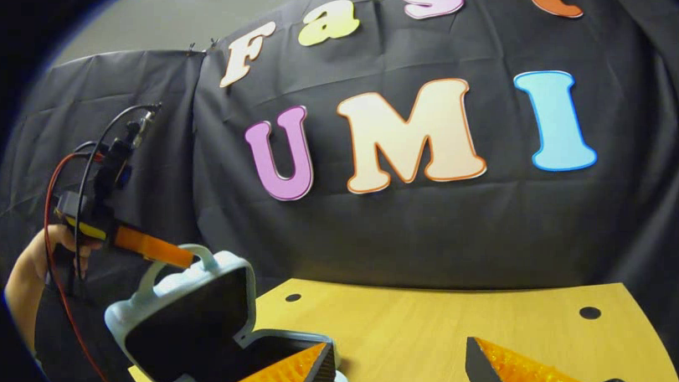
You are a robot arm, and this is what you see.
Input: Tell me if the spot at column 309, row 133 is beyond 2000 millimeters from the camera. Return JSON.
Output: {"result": false}
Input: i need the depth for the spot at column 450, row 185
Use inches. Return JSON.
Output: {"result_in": 24.5}
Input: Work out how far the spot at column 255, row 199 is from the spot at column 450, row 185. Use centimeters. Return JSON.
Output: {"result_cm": 65.3}
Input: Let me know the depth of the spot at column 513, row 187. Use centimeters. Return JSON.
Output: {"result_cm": 54.4}
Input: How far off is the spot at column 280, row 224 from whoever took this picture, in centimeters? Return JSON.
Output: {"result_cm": 88.4}
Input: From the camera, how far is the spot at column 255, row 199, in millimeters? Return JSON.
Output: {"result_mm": 929}
